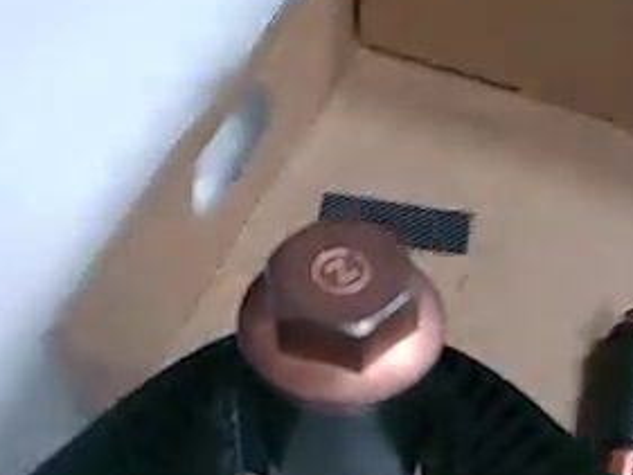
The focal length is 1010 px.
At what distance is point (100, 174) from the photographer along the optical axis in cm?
36.0

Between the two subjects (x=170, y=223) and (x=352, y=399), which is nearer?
(x=352, y=399)

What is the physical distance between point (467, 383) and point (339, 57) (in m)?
0.265

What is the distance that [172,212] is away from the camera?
0.934 feet

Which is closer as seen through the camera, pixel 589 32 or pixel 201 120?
pixel 201 120

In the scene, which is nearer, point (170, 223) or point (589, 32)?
point (170, 223)

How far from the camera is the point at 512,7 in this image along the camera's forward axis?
0.349 metres

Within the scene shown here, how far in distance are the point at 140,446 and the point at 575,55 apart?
0.281 meters

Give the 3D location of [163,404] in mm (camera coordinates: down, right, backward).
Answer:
(19, -18, -118)

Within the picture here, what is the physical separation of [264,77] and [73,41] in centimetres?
11.8

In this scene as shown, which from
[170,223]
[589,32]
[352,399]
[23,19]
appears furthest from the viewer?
[23,19]

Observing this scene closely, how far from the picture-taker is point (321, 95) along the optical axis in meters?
0.368

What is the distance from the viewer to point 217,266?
0.329 metres

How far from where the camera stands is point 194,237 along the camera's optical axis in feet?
0.997

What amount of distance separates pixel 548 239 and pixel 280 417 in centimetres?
23.6

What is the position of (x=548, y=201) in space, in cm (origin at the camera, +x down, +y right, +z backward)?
(-1.3, 8.1, -34.8)

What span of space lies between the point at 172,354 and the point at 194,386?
19.4 cm

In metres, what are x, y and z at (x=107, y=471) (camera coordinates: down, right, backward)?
(0.024, -0.021, -0.105)

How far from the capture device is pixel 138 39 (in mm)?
402

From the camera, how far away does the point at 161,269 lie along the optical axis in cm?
28.9

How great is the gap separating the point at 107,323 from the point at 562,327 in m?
0.141

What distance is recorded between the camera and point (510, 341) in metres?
0.314

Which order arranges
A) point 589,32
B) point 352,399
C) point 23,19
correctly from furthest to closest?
1. point 23,19
2. point 589,32
3. point 352,399
